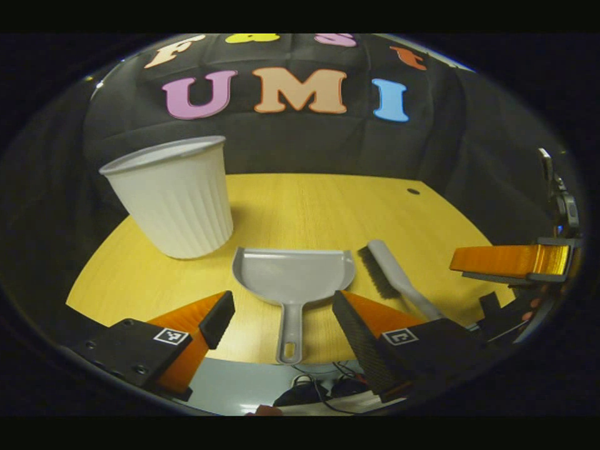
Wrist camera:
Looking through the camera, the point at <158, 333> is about 6.1 centimetres away.
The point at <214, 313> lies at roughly 10.2 centimetres from the camera.
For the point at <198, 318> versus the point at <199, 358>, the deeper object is the point at <198, 318>.
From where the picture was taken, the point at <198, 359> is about 6.6 centimetres away.
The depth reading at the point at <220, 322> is 10.9 centimetres.
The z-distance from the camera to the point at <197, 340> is 7.4 centimetres.
